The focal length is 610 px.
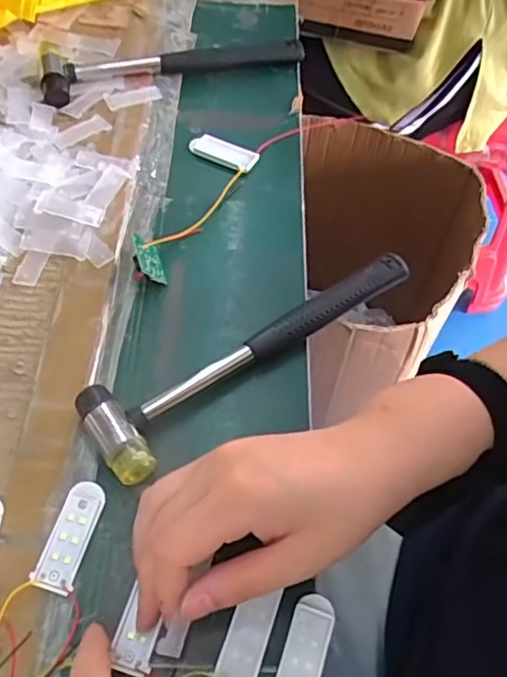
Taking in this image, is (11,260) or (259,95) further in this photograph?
(259,95)

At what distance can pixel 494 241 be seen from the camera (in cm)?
118.6

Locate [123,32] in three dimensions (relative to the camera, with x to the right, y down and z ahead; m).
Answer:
(-0.123, -0.290, 0.571)

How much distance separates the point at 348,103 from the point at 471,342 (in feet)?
2.183

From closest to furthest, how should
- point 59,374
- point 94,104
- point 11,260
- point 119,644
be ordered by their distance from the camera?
point 119,644
point 59,374
point 11,260
point 94,104

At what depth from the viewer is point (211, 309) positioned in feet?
1.367

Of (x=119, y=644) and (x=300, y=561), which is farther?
(x=119, y=644)

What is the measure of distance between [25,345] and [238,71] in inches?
13.18

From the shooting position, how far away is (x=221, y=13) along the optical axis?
0.616 meters

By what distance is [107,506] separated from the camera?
1.107 ft

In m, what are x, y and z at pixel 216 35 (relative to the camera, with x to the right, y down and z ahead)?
(-0.037, -0.302, 0.602)

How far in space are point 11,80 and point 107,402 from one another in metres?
0.339

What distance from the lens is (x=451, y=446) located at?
0.298m

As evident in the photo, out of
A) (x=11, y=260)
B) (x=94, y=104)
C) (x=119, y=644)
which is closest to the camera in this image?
(x=119, y=644)

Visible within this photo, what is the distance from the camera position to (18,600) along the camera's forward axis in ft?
0.997

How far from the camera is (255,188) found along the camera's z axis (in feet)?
1.586

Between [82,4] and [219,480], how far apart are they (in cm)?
51.7

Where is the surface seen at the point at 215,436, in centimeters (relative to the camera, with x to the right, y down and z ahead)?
(-2.3, 6.0, 37.3)

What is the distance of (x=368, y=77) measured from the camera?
0.855 m

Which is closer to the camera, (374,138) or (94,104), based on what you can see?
(94,104)

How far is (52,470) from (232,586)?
0.430 ft

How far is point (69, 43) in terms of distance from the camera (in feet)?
1.839

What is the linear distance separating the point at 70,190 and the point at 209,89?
178 mm
